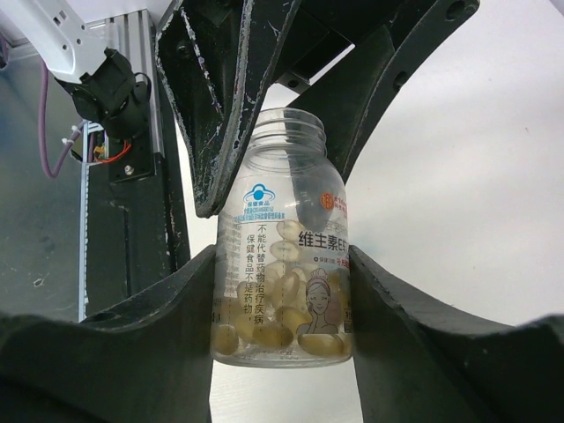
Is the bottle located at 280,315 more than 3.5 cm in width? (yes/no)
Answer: yes
